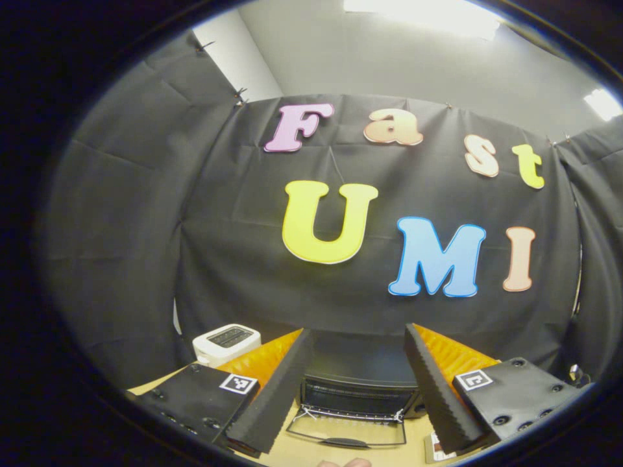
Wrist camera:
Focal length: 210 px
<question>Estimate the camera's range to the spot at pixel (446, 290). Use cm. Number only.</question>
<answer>59.1</answer>
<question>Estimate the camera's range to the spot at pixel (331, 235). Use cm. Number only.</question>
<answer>75.2</answer>
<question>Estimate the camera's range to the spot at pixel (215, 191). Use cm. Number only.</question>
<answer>87.9</answer>
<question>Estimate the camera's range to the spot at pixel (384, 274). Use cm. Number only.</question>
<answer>65.7</answer>
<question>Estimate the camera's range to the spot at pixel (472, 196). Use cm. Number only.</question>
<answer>61.2</answer>
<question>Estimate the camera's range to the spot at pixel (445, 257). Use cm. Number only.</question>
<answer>60.8</answer>
